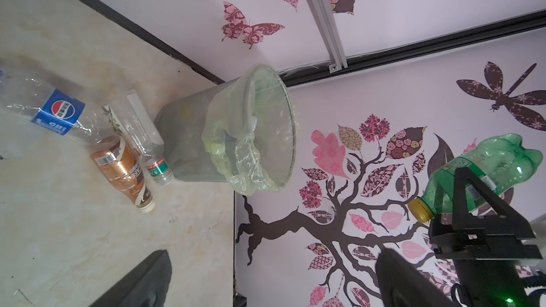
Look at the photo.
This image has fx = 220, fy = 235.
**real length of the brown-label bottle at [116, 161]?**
16.6 cm

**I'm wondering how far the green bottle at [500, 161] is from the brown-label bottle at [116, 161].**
59.3 cm

